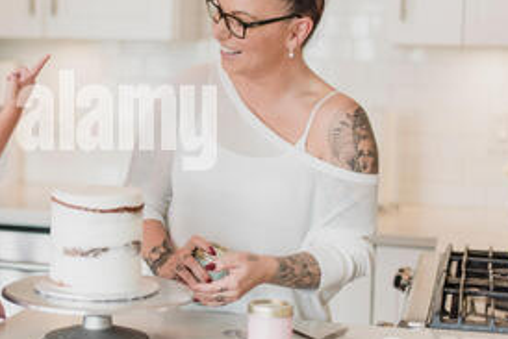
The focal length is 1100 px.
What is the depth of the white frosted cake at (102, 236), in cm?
141.5
